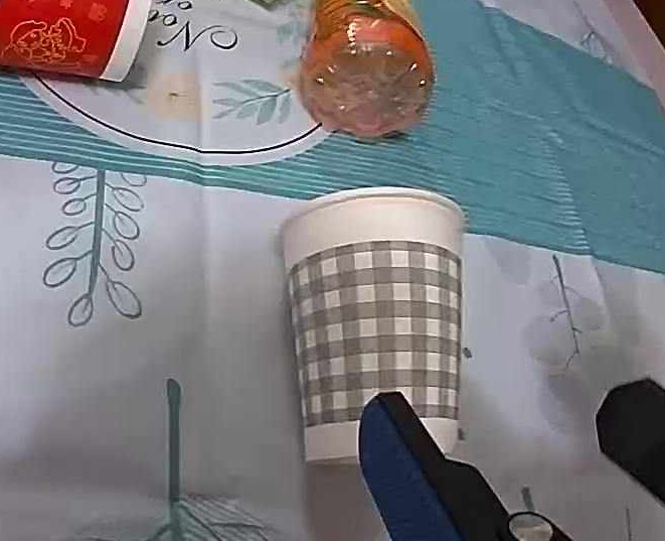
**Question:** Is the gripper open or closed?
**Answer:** The gripper is open.

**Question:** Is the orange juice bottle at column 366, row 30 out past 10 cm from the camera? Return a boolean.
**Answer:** true

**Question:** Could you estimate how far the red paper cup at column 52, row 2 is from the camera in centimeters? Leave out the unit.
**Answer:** 20.4

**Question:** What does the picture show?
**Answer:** A gripper reaches toward a checked paper cup on a leaf-patterned tablecloth, with a bottle of orange liquid and a red cup behind it.

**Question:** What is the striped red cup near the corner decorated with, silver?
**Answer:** It isn't striped; it has gold-coloured designs.

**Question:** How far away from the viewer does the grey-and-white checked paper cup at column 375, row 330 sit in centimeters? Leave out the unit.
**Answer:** 19.5

